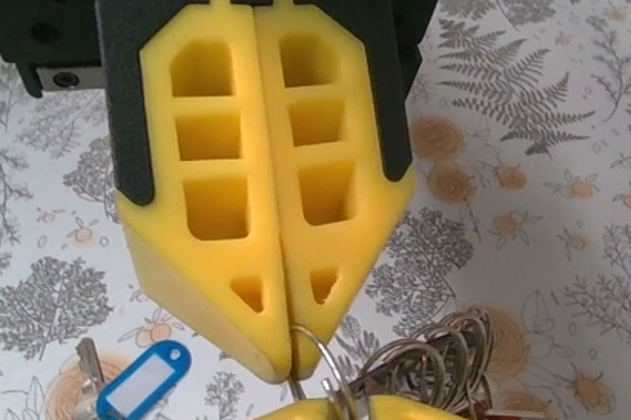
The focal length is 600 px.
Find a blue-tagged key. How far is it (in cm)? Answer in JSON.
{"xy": [128, 397], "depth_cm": 27.8}
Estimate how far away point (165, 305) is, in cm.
11.4
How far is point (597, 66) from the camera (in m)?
0.45
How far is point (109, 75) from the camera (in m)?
0.10
